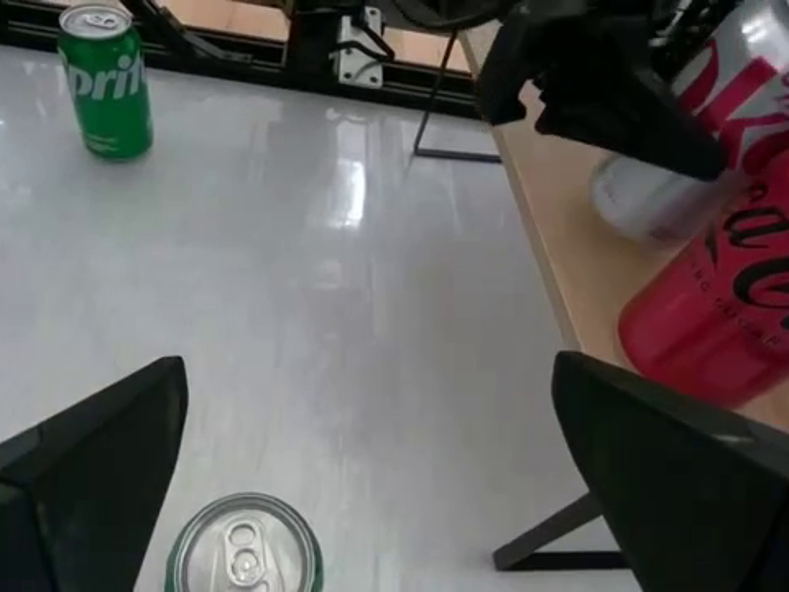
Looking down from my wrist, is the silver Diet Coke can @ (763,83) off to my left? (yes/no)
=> No
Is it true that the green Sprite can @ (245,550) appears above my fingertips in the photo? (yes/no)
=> No
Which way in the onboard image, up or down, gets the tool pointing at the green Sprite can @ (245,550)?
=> Down
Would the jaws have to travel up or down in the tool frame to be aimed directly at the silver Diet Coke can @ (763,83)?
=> Up
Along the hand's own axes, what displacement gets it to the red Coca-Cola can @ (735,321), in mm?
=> Right 148 mm, then down 24 mm, then forward 92 mm
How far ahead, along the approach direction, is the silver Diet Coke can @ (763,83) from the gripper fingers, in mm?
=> 130 mm
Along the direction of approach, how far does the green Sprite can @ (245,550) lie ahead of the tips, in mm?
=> 68 mm
